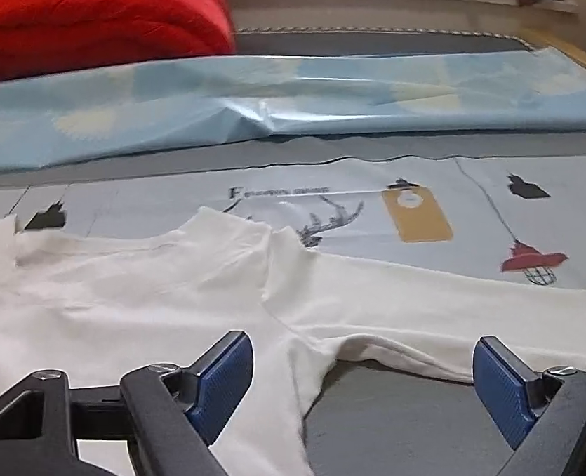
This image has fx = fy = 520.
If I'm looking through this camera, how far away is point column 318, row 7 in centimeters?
132.6

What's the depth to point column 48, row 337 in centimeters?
42.9

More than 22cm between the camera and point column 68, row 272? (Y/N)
Y

